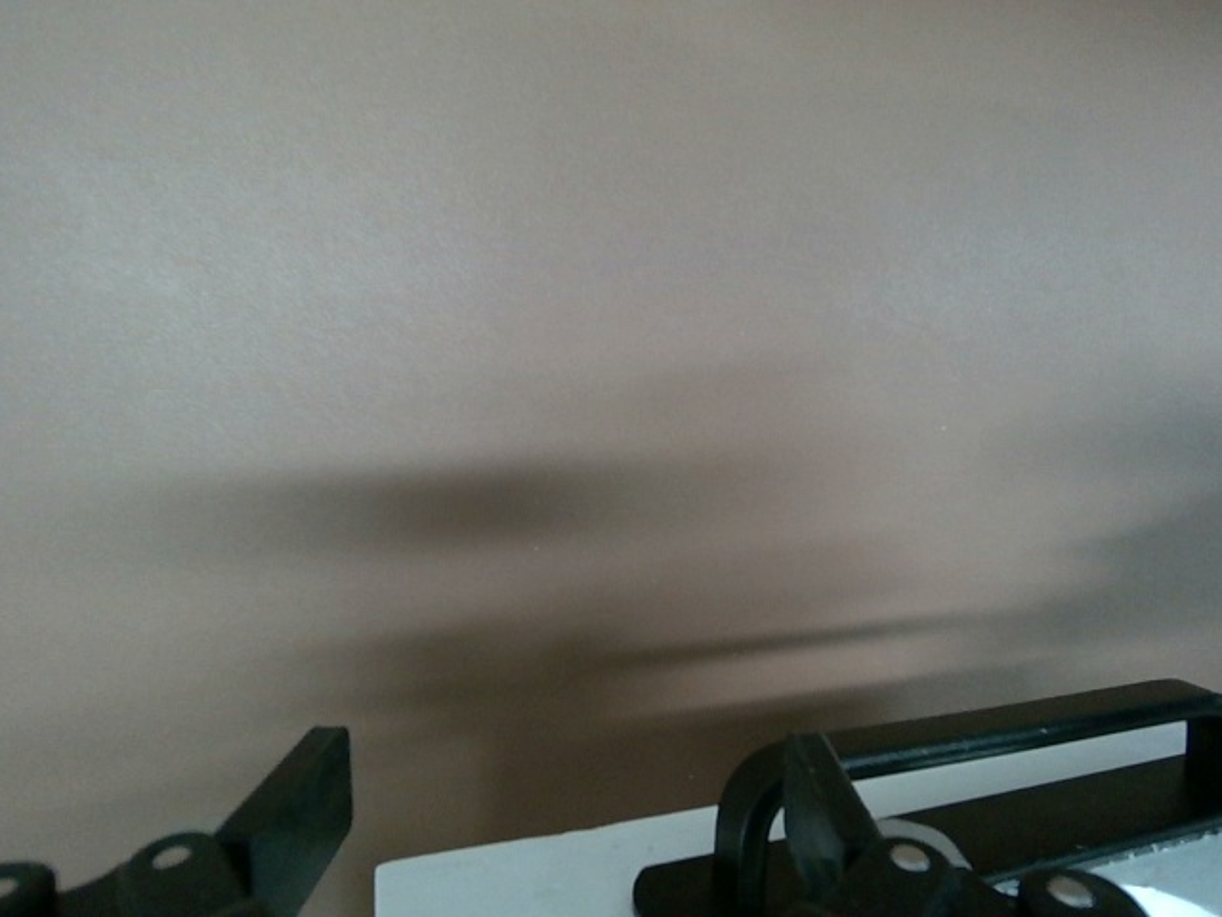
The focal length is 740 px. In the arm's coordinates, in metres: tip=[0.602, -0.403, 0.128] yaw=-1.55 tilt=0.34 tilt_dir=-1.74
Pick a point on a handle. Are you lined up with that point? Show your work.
Handle: pixel (1032, 738)
Where the gripper would land: (476, 576)
Offset right in the image ≈ 0.119 m
Offset up in the image ≈ -0.013 m
Image right, in the arm's axes = (cos(yaw), sin(yaw)) = (cos(-1.55), sin(-1.55)) = (0.021, -1.000)
Image up, in the arm's axes = (-sin(yaw), cos(yaw)) = (1.000, 0.021)
Move = offset right × image right + offset up × image up = 0.119 × (0.021, -1.000) + (-0.013) × (1.000, 0.021) = (-0.011, -0.119) m
Target = tip + move = (0.602, -0.403) + (-0.011, -0.119) = (0.591, -0.522) m
Length of the move = √((-0.011)² + (-0.119)²) = 0.120 m
Lined up (within 0.02 m)? 0.120 ≥ 0.02, so no
